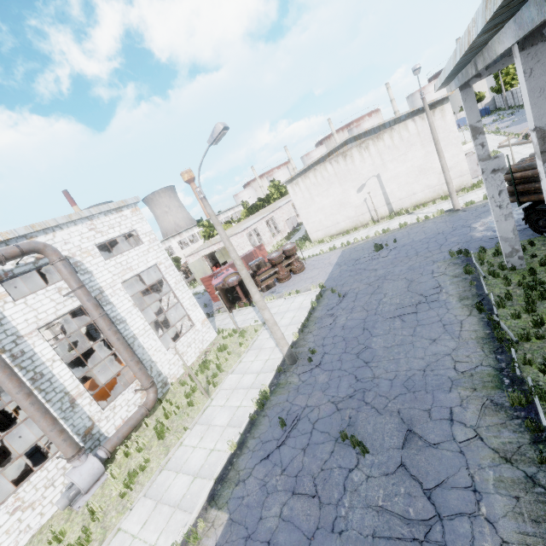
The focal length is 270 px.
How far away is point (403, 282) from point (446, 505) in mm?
10850

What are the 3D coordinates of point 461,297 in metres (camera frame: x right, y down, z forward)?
(8.06, 1.04, 11.65)

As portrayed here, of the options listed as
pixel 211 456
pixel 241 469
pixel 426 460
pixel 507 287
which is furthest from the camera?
pixel 507 287

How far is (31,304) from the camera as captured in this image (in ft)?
41.3

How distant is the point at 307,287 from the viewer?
21.3 meters

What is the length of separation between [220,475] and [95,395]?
35.9 ft

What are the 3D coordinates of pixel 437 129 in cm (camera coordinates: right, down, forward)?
(1425, -1247, 2369)

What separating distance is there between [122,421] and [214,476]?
7.95 metres

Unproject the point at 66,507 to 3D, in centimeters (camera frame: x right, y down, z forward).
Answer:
(-831, 944, 1101)

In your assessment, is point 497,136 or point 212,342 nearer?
point 212,342

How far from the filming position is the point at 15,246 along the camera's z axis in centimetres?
1174

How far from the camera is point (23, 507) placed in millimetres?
10812

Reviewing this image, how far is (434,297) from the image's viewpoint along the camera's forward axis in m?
12.5

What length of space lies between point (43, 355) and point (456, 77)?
760 inches

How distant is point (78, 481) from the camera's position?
440 inches

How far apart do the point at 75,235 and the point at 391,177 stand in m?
26.3

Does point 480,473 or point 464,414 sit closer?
point 480,473

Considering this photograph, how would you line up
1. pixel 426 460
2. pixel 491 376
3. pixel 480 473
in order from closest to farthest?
1. pixel 480 473
2. pixel 426 460
3. pixel 491 376

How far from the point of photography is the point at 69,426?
495 inches

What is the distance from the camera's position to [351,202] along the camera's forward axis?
29.3 meters

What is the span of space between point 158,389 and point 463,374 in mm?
15438

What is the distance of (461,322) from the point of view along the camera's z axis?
10445mm

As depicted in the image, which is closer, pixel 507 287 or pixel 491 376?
pixel 491 376
